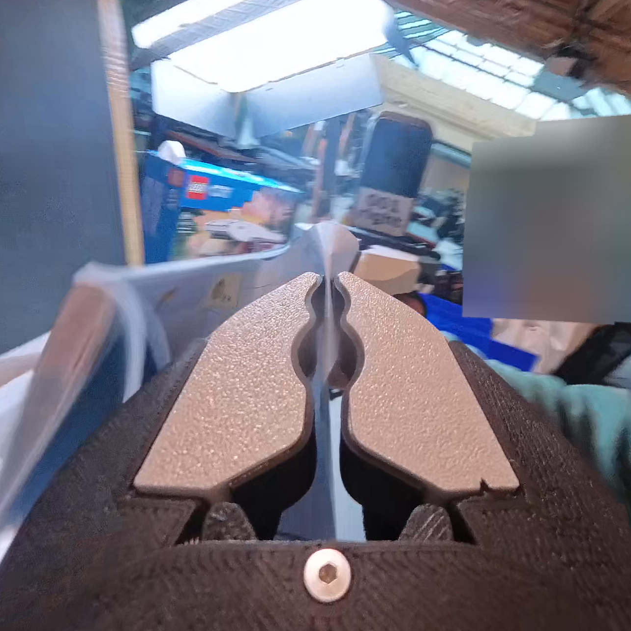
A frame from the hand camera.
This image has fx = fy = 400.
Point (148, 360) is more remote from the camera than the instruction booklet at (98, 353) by 2.1 cm.
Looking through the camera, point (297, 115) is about 63.0 cm away.
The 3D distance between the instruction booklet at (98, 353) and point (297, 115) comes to 61.4 cm.
